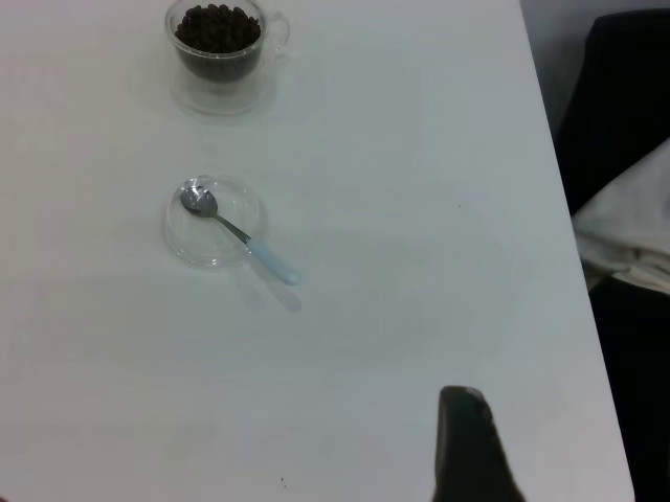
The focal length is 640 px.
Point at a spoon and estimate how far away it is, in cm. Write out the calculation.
Location: (199, 201)
Endpoints: (184, 189), (300, 282)
Size in pixels = sqrt((300 - 184)^2 + (282 - 189)^2) = 149 px
Real size ≈ 12.8 cm
Distance from the camera = focal length * real size / size in pixels = 640 * 12.8 / 149 = 55.0 cm
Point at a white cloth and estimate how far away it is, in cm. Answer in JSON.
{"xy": [622, 225], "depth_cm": 75.9}
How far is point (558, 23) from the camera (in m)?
0.873
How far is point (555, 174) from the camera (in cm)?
59.8
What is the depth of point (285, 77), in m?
0.627
